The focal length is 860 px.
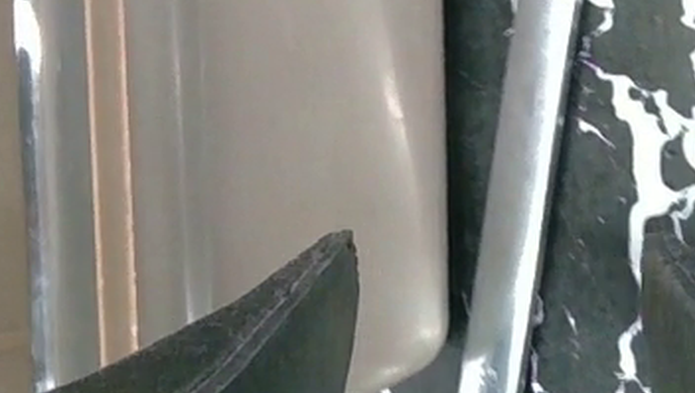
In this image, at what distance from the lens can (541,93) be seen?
0.21 metres

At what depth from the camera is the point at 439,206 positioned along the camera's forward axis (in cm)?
23.4

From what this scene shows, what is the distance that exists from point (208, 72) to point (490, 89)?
8.4 cm

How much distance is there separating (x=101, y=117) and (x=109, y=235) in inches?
0.86

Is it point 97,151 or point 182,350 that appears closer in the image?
point 182,350

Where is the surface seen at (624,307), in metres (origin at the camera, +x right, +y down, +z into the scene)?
(0.069, 0.028, 0.207)

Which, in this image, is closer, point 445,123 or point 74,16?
point 74,16

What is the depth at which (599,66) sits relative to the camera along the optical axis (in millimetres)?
204

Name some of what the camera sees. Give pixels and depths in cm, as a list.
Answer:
- wrench (522, 151): 21.6 cm

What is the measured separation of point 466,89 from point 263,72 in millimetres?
69

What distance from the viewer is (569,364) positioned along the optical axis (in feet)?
0.72

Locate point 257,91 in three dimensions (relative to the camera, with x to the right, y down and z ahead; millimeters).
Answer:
(-18, -22, 187)

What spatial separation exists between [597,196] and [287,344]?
12.6 cm

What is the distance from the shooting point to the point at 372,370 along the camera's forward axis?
0.22m

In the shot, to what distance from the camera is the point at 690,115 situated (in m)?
0.19

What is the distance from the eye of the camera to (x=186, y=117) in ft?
0.56

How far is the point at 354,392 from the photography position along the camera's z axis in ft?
0.71

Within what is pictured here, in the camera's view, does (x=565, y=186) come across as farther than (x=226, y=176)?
Yes
